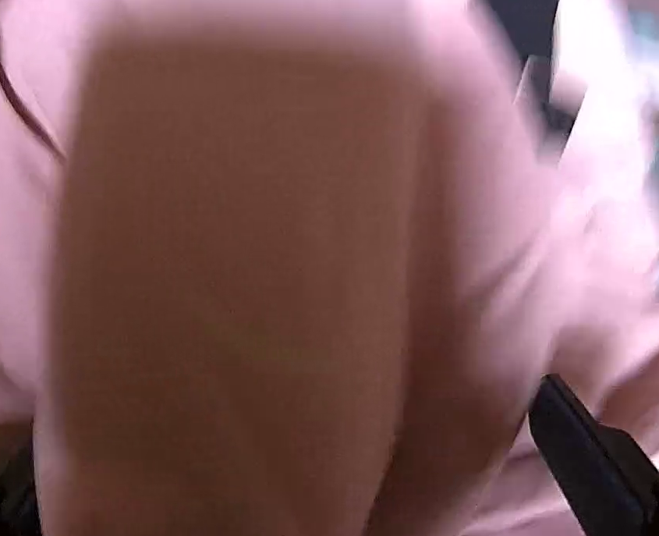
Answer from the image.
depth separation the surface at [27, 482] to the surface at [657, 42] - 372 mm
depth separation the surface at [579, 496] to the surface at [630, 19] - 387 mm
the surface at [589, 491] z distance from camera - 76 mm
true distance the surface at [579, 496] to the surface at [27, 482] - 104 mm
